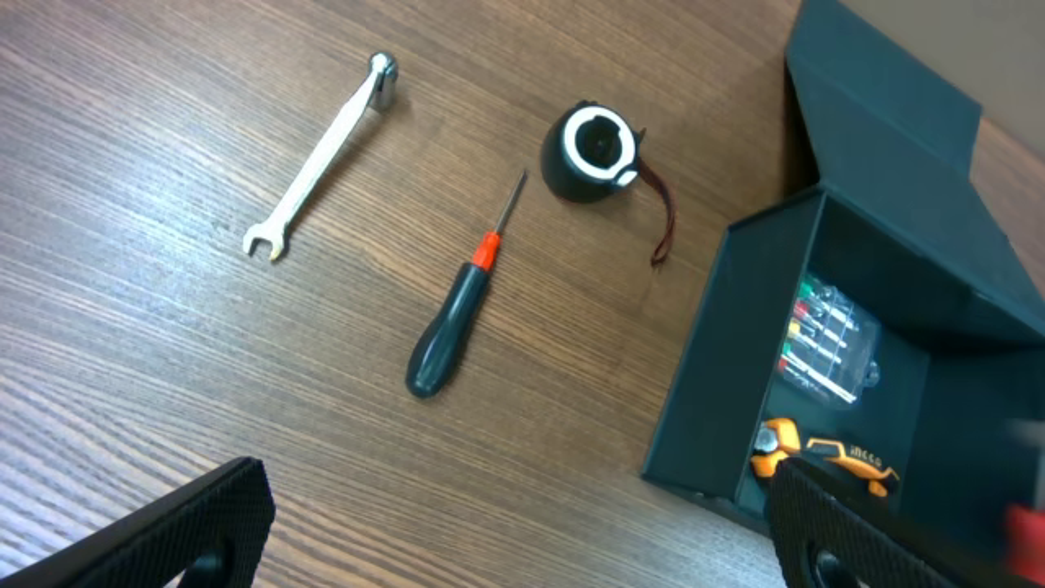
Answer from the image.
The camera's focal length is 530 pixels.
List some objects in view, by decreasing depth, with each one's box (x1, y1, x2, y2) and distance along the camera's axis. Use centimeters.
1. clear plastic case: [777, 274, 880, 405]; 35.7 cm
2. orange tool: [751, 418, 900, 498]; 32.6 cm
3. dark green box: [643, 0, 1045, 557]; 31.0 cm
4. black jeweler's loupe: [540, 101, 642, 203]; 30.9 cm
5. silver wrench: [243, 52, 398, 261]; 29.0 cm
6. screwdriver: [405, 170, 527, 399]; 27.9 cm

